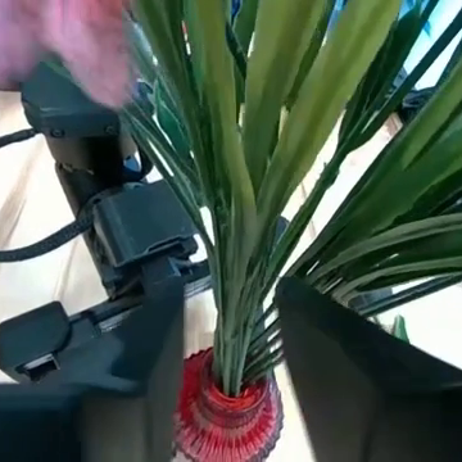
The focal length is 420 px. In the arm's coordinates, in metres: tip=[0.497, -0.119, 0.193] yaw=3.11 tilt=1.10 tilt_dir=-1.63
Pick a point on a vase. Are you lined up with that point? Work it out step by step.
Vase: pixel (227, 427)
Spot straight below the gripper: (213, 419)
Gap right in the image ≈ 0.006 m
Gap up in the image ≈ -0.002 m
Image right, in the arm's axes = (cos(yaw), sin(yaw)) = (cos(3.11), sin(3.11)) = (-1.000, 0.032)
Image up, in the arm's axes = (-sin(yaw), cos(yaw)) = (-0.032, -1.000)
Move = gap right · image right + gap up · image up = 0.006 · (-1.000, 0.032) + (-0.002) · (-0.032, -1.000) = (-0.006, 0.002) m
Goal = tip + move = (0.497, -0.119) + (-0.006, 0.002) = (0.491, -0.117) m
Distance to move = √((-0.006)² + 0.002²) = 0.006 m
Lined up (within 0.02 m)? 0.006 < 0.02, so yes
